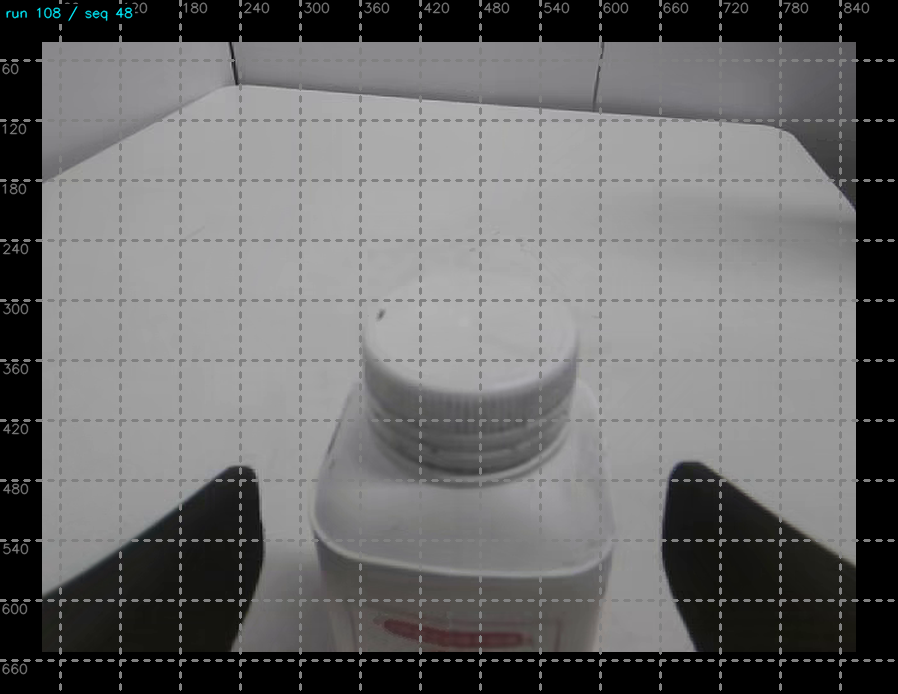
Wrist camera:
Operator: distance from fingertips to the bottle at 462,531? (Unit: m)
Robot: Close to 0.013 m.
